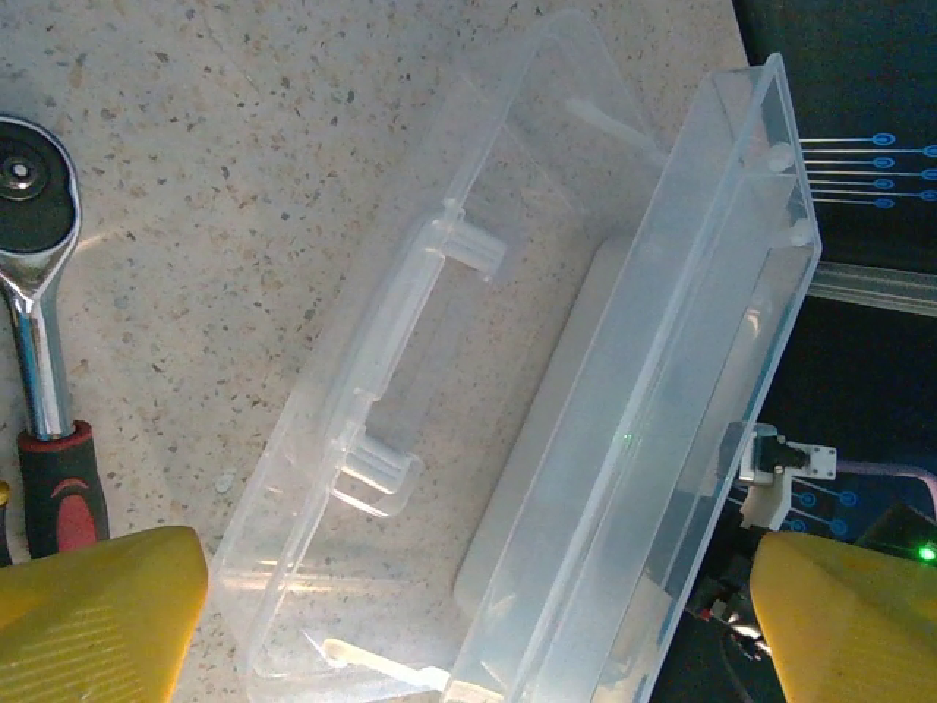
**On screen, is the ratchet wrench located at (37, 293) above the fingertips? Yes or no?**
yes

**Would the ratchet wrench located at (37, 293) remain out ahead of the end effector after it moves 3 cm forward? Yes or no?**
yes

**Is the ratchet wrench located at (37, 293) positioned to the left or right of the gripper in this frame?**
left

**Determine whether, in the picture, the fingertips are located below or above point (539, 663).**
above

